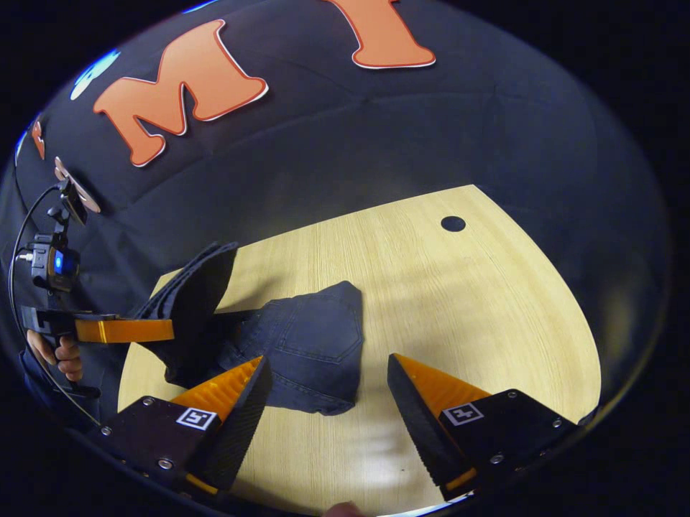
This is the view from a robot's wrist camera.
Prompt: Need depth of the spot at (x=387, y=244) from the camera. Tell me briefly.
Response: Around 18.7 inches.

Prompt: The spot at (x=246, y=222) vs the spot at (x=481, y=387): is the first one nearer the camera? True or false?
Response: False.

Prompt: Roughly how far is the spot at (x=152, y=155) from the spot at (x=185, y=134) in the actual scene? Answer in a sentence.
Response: It comes to 4.1 inches.

